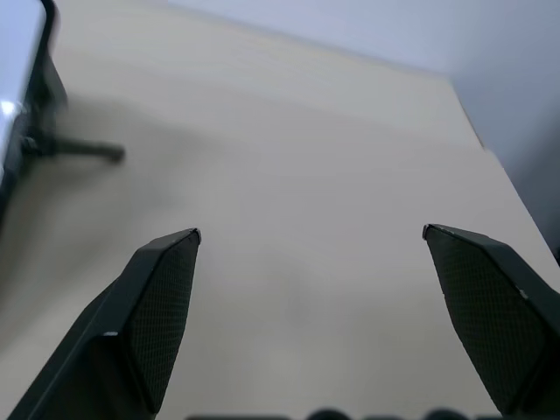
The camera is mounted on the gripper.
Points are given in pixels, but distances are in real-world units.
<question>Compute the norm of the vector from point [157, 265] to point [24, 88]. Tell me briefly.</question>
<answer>The straight-line distance between point [157, 265] and point [24, 88] is 17.4 cm.</answer>
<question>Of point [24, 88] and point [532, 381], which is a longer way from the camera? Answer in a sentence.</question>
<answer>Of point [24, 88] and point [532, 381], the more distant from the viewpoint is point [24, 88].</answer>
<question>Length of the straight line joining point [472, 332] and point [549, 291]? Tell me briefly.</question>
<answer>The estimated distance from point [549, 291] to point [472, 332] is 2.1 cm.</answer>
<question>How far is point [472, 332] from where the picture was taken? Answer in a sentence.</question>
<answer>From where the picture was taken, point [472, 332] is about 8.0 cm away.</answer>
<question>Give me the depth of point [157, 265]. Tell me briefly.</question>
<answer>The range from the camera to point [157, 265] is 7.2 cm.</answer>
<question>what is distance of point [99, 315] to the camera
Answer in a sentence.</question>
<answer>Relative to the camera, point [99, 315] sits at a depth of 6.1 cm.</answer>
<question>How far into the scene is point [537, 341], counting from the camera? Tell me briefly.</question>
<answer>Point [537, 341] is at a depth of 6.0 cm.</answer>
